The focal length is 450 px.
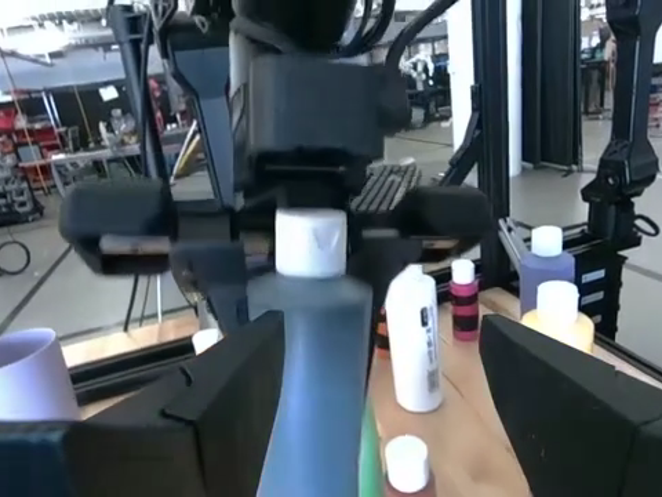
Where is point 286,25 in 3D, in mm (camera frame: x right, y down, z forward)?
(-19, -95, 190)

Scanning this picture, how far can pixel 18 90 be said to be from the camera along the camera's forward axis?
14.681 feet

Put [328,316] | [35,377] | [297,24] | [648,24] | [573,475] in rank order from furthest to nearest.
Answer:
[648,24], [35,377], [297,24], [328,316], [573,475]

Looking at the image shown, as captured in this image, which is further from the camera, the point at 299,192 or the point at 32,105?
the point at 32,105

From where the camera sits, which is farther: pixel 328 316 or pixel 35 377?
pixel 35 377

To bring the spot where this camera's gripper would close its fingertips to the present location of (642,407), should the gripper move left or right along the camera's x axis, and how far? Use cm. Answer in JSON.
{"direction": "right", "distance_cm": 3.1}

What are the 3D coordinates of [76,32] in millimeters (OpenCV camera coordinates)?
(-2506, -2128, 4451)

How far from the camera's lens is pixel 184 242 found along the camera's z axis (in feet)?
0.605

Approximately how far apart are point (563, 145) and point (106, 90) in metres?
4.538

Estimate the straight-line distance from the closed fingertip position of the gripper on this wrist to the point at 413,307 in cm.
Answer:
30.6

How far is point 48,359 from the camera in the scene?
426mm

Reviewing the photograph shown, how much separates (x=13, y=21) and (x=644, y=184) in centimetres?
538.2

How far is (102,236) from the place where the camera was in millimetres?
172

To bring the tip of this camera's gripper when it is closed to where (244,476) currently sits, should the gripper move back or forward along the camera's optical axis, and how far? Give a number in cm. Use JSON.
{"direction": "back", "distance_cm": 3.0}

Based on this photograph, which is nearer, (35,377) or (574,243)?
(35,377)

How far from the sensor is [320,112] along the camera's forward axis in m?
0.154

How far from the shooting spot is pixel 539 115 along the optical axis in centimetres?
398.1

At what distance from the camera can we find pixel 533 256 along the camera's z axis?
428mm

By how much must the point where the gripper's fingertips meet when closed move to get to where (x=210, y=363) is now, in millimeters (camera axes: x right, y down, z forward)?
(-34, 0, -31)

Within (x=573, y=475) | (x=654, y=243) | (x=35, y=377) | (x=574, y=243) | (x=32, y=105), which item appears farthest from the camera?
(x=32, y=105)

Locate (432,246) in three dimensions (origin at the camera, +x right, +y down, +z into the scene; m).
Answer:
(0.051, -0.001, 0.225)

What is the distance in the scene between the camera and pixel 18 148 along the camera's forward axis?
462.6cm

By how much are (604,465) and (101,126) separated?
5517 mm

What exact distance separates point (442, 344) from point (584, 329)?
0.841 feet

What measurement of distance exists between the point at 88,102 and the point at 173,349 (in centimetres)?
497.8

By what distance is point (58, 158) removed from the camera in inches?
187.14

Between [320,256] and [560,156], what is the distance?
4402 millimetres
